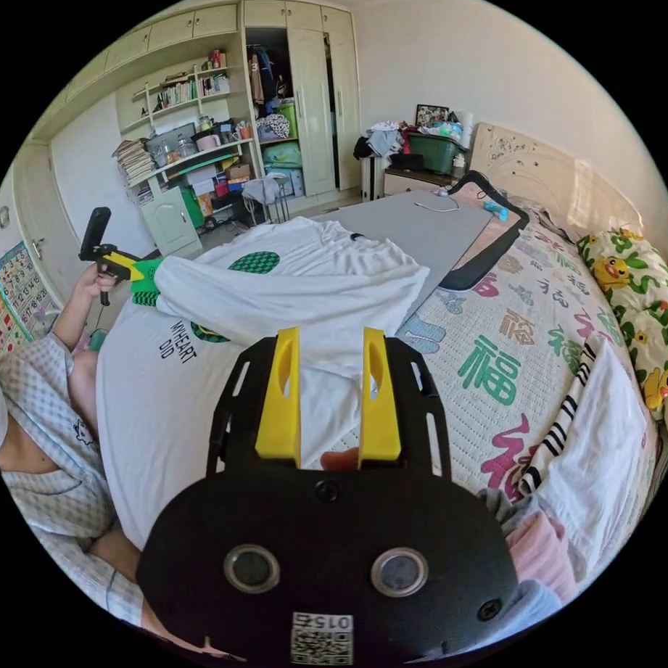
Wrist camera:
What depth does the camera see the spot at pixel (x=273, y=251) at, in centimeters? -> ~47.2cm
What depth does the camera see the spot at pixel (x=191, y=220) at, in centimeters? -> ~151.3cm
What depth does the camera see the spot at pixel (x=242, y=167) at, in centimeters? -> ~151.4cm
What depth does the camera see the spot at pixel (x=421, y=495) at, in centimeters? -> ~4.2cm
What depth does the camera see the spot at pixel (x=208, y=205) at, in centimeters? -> ~170.9cm
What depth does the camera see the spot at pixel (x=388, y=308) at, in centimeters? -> ~30.6cm
